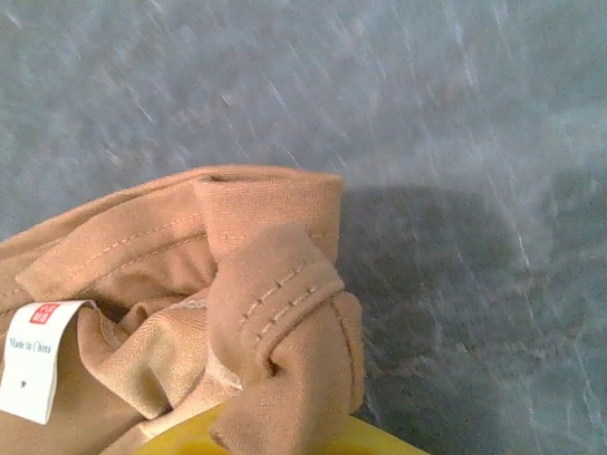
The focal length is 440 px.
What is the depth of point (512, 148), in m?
0.13
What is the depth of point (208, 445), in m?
0.07
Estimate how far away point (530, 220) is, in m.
0.13
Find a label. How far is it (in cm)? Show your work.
Pixel: (29, 381)
Endpoints: (12, 412), (58, 302)
Apparent size = √((58 - 12)² + (412 - 302)²) = 119 px
Actual size ≈ 3.3 cm
Depth = focal length × actual size / apparent size = 440 × 3.3 / 119 = 12.2 cm
